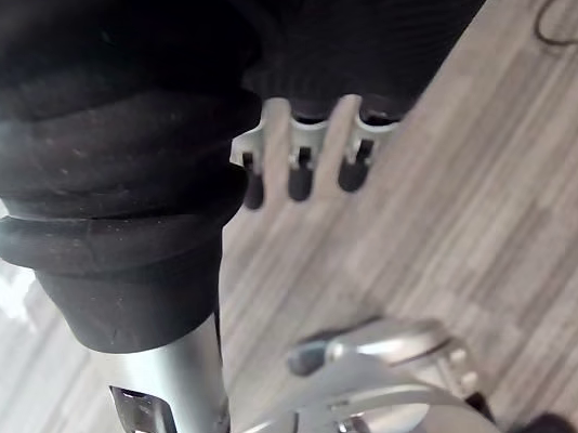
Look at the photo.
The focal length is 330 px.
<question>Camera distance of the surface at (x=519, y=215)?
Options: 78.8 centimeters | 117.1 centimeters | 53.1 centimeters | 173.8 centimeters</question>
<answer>53.1 centimeters</answer>
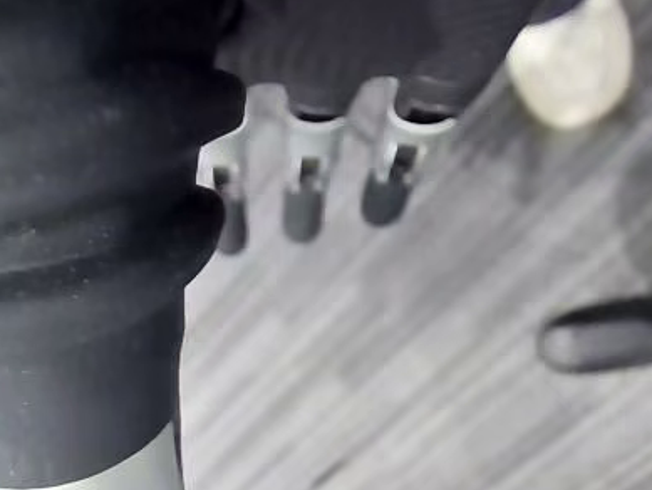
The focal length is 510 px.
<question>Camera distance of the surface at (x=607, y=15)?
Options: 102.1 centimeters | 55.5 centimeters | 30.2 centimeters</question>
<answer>55.5 centimeters</answer>
